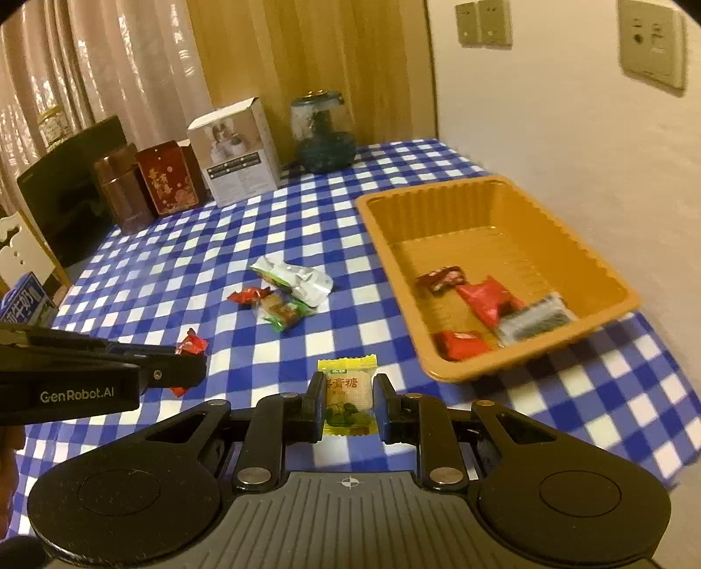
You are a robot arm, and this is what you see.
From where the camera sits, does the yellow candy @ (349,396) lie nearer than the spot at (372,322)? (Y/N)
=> Y
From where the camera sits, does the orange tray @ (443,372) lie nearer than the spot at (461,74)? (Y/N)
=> Y
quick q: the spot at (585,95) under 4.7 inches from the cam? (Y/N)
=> N
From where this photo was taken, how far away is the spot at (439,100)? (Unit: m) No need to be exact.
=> It's 0.64 meters away.
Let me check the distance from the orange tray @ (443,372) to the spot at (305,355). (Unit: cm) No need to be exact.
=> Straight line: 15 centimeters.
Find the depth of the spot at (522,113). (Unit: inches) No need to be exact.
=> Close to 15 inches.
